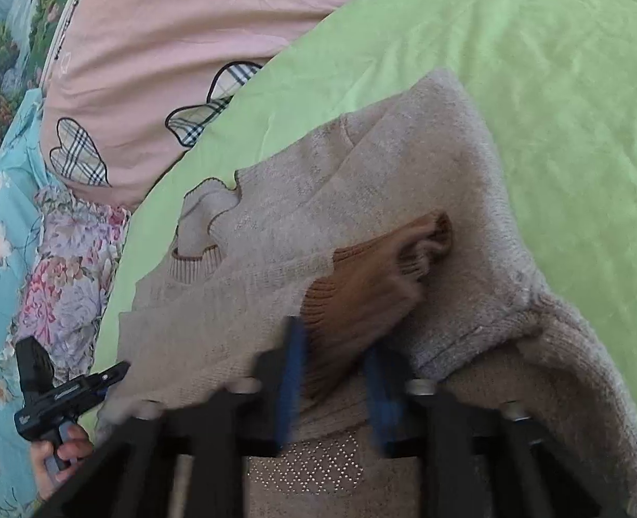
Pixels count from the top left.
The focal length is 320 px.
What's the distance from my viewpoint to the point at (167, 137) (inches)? 17.8 inches
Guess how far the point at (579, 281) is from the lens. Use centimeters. 7.8 centimeters
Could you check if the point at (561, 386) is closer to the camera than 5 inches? Yes
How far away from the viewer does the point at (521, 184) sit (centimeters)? 11.1 centimeters
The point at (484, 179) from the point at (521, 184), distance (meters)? 0.025 meters
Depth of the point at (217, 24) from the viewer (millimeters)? 308 millimeters
